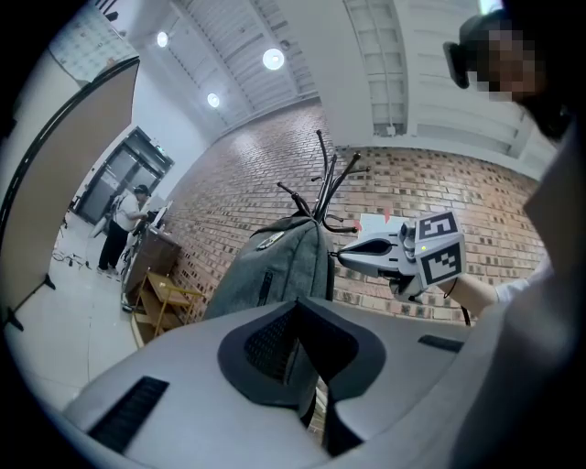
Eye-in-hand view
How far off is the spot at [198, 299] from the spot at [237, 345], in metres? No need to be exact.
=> 1.26 m.
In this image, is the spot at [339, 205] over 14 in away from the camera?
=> Yes.
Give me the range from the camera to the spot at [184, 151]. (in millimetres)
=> 2893 mm.
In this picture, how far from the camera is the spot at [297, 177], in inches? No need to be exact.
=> 46 in.
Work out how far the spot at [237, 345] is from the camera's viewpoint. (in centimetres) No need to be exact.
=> 5 cm.
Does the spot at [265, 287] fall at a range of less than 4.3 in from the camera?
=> No.
